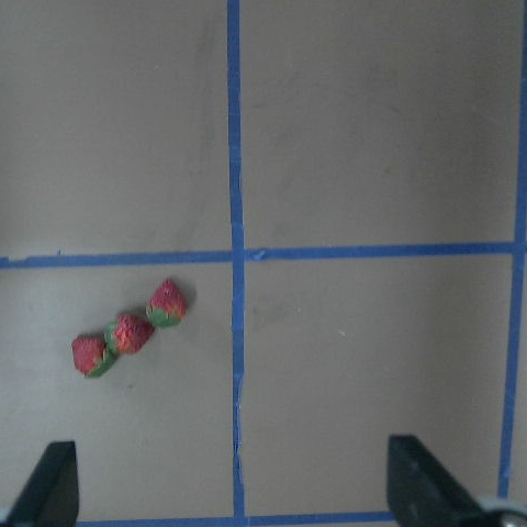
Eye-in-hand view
Input: How far forward is the strawberry located at [168, 304], measured from the fingertips along where the gripper points? Measure in mm. No need to be exact. Tell me briefly.
Output: 248 millimetres forward.
Input: The strawberry located at [168, 304] left of the gripper? True or false?
Output: True
